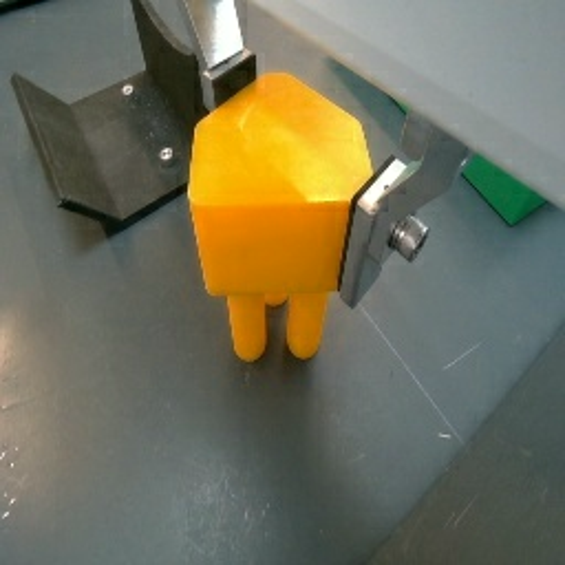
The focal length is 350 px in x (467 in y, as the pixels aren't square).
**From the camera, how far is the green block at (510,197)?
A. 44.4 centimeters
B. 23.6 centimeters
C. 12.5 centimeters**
B.

